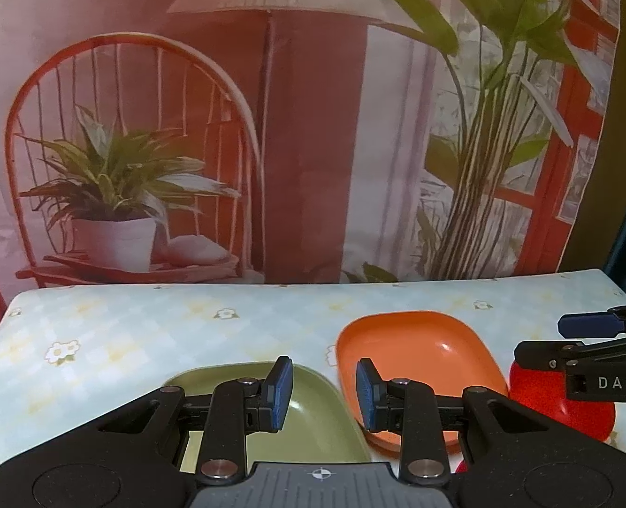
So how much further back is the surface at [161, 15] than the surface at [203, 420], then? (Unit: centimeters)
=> 21.9
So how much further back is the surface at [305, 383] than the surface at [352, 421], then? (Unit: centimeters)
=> 3.7
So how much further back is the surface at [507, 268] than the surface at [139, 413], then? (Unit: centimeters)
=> 43.0
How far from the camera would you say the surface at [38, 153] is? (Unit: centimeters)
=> 37.1
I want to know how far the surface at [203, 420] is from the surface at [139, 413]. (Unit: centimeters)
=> 1.9
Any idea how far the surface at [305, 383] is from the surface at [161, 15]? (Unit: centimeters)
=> 41.6
